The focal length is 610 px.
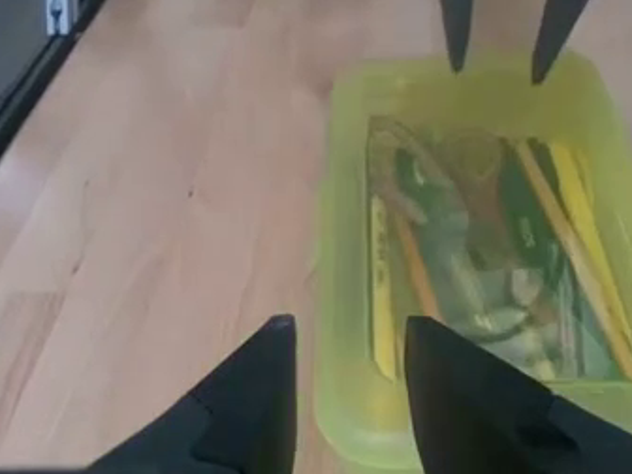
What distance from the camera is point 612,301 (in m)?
0.27

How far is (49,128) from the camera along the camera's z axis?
1.327ft

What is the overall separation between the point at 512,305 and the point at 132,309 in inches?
7.05

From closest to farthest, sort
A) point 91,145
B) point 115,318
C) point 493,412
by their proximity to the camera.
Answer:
point 493,412 → point 115,318 → point 91,145

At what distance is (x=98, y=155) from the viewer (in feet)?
1.24

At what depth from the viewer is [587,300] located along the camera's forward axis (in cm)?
26.9

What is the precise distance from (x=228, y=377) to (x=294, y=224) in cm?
24.6

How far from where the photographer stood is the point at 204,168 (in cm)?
36.0

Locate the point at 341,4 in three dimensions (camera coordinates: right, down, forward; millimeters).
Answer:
(19, -182, 474)

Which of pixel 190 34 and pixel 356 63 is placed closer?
pixel 356 63

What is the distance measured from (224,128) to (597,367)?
25.2 centimetres

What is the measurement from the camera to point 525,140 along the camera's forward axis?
340mm

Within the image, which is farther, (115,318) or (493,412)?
(115,318)

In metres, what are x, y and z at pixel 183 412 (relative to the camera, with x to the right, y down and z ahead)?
(-0.015, 0.020, 0.067)

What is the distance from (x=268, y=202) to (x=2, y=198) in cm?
16.6

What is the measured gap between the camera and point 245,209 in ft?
1.09

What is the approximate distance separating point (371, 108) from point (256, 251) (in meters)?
0.11

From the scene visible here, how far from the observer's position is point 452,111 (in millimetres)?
345

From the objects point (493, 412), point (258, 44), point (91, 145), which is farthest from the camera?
point (258, 44)

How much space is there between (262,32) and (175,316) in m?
0.26

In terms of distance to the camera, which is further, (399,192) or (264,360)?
(399,192)

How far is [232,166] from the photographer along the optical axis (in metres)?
0.36

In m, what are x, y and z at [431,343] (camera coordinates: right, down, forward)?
(0.017, 0.016, 0.092)
